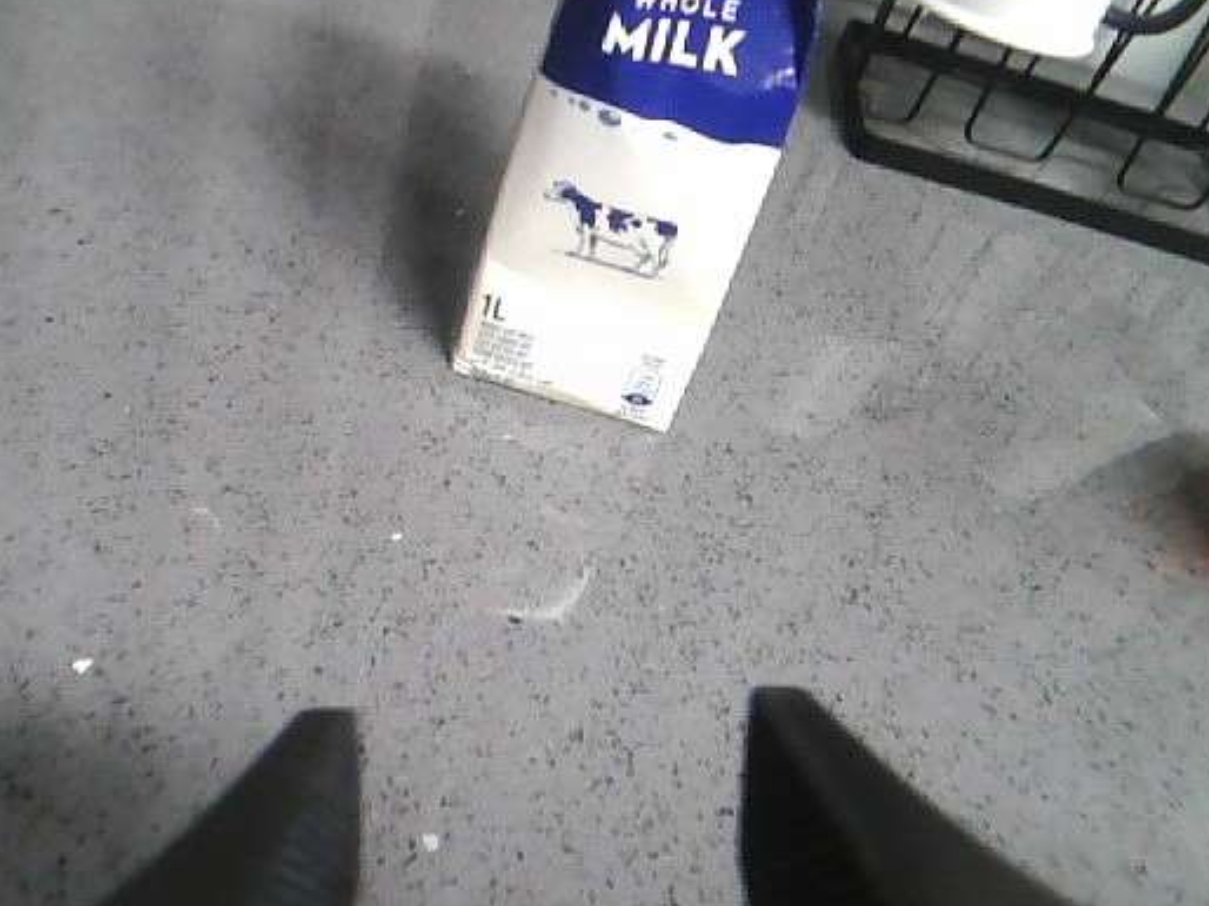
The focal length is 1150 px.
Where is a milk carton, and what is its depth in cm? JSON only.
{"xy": [669, 83], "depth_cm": 28.7}
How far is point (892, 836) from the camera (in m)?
0.08
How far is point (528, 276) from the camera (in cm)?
33.6
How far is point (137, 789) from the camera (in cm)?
25.1
